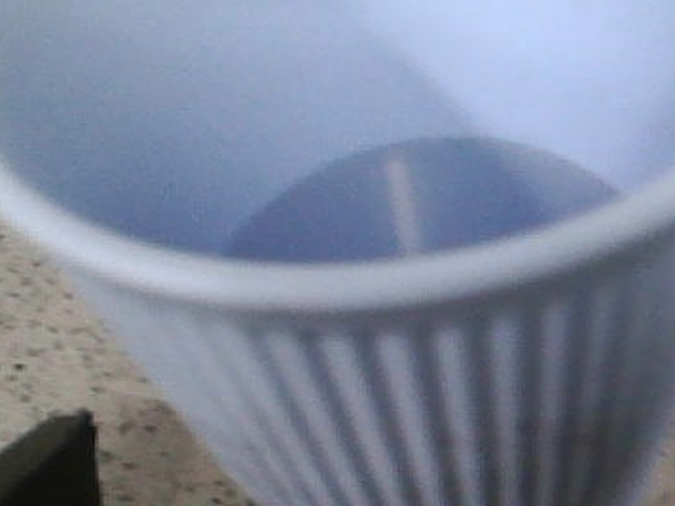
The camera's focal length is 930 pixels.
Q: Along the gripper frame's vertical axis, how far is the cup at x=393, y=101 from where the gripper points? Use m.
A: up 0.040 m
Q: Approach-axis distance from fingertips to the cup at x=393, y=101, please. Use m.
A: 0.034 m
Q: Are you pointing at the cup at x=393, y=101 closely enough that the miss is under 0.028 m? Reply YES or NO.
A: NO
